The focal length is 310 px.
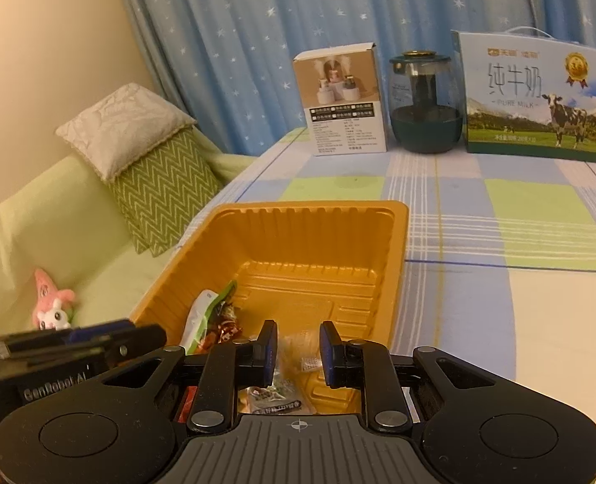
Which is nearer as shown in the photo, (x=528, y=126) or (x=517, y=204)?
(x=517, y=204)

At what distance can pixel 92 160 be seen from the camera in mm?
915

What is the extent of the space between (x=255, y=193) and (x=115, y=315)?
2.307 ft

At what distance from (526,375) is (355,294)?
0.17 meters

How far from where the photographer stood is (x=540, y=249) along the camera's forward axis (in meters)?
0.26

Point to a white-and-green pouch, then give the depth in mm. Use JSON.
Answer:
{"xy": [201, 320], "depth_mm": 262}

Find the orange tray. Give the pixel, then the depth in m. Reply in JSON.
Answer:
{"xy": [400, 249], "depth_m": 0.232}

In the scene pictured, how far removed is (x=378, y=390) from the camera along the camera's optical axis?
6.7cm

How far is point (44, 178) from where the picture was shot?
904 millimetres

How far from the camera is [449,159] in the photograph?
446 millimetres

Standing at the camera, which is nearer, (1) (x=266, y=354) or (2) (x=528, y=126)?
(1) (x=266, y=354)

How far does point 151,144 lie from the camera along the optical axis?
1.01 m

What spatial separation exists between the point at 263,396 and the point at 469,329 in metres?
0.17

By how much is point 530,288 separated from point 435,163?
26.8 centimetres

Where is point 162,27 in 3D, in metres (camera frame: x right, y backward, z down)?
(-0.590, -1.040, -0.945)

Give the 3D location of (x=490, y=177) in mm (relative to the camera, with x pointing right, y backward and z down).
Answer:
(275, -382, -95)

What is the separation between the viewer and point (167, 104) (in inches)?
42.61

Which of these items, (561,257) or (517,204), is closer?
(561,257)

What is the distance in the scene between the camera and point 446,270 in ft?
0.93
